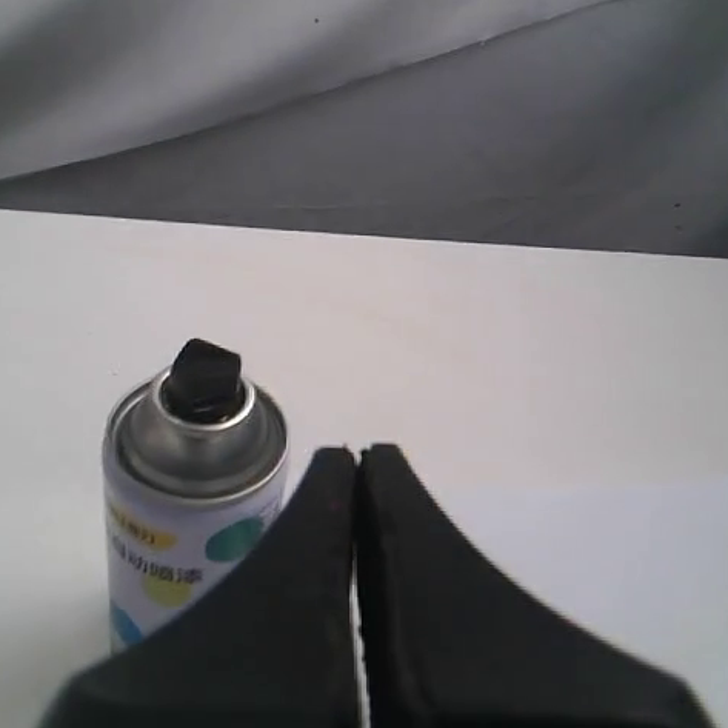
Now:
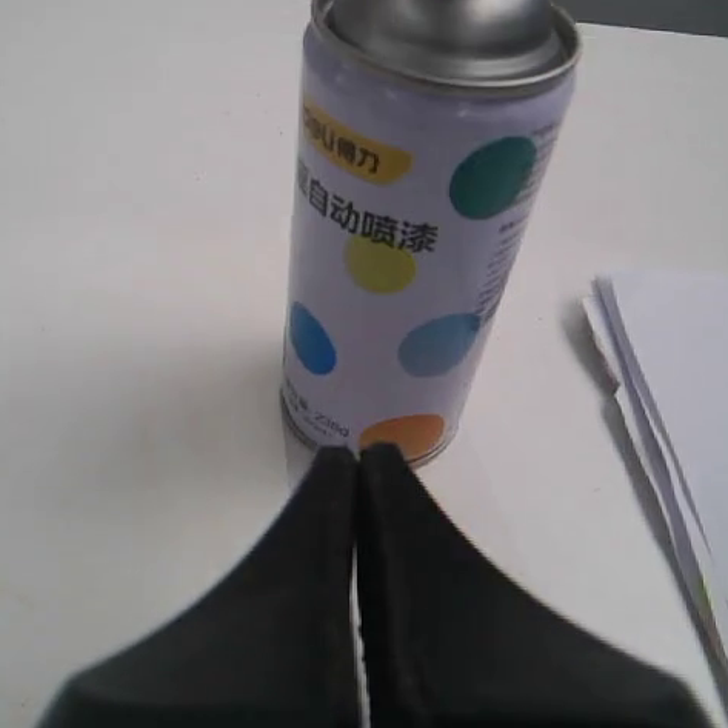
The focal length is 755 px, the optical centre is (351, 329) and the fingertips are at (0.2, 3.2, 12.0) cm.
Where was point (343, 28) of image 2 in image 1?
[130, 461]
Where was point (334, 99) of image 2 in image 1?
[125, 502]
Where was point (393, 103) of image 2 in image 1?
[162, 510]
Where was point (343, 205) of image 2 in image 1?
[136, 557]
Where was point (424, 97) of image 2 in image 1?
[183, 507]
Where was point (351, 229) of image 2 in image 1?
[143, 569]
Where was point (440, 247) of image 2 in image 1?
[205, 579]
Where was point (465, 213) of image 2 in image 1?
[218, 560]
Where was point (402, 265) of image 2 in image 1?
[180, 592]
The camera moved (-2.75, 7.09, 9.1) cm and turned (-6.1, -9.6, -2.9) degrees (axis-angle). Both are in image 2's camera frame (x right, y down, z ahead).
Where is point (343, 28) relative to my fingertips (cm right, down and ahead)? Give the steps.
Same point in image 1: (130, 461)
Lens distortion: small
Corrected for the turn = (130, 461) rotated by (6.1, 9.6, 2.9) degrees = (260, 369)
Disparity in y = 369 - 28 = 341 px
Pixels from centre = 369 - 329 = 40 px
Depth = (focal length * move down - pixels from centre * move ahead) / disparity = (755 * 7.09 - 40 * 9.1) / 341 = (5352.95 - 364) / 341 = 4988.95 / 341 = 14.6 cm
Right of the camera = (x - centre x) * depth / focal length = (343 - 351) * 14.6 / 755 = -0.2 cm
Down from the camera = (y - centre y) * depth / focal length = (28 - 329) * 14.6 / 755 = -5.8 cm
From the fingertips = (right, down, depth) - fingertips = (-0.2, -5.8, 14.6) - (0.2, 3.2, 12.0) = (-0.4, -9.0, 2.6) cm
Between the fingers? no
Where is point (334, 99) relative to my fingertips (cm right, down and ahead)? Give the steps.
Same point in image 1: (125, 502)
Lens distortion: small
Corrected for the turn = (125, 502) rotated by (6.1, 9.6, 2.9) degrees = (254, 407)
Disparity in y = 407 - 99 = 308 px
Pixels from centre = 407 - 329 = 78 px
Depth = (focal length * move down - pixels from centre * move ahead) / disparity = (755 * 7.09 - 78 * 9.1) / 308 = (5352.95 - 709.8) / 308 = 4643.15 / 308 = 15.1 cm
Right of the camera = (x - centre x) * depth / focal length = (334 - 351) * 15.1 / 755 = -0.3 cm
Down from the camera = (y - centre y) * depth / focal length = (99 - 329) * 15.1 / 755 = -4.6 cm
From the fingertips = (right, down, depth) - fingertips = (-0.3, -4.6, 15.1) - (0.2, 3.2, 12.0) = (-0.5, -7.8, 3.1) cm
Between the fingers? no
